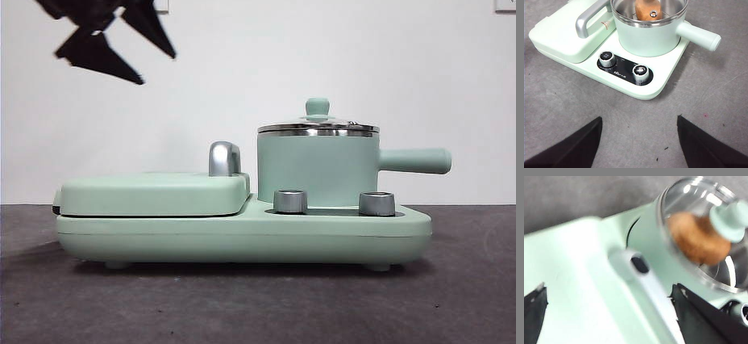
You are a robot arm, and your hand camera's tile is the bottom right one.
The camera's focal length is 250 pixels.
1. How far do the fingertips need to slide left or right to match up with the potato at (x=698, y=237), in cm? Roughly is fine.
10 cm to the right
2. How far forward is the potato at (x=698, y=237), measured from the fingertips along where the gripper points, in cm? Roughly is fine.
about 16 cm
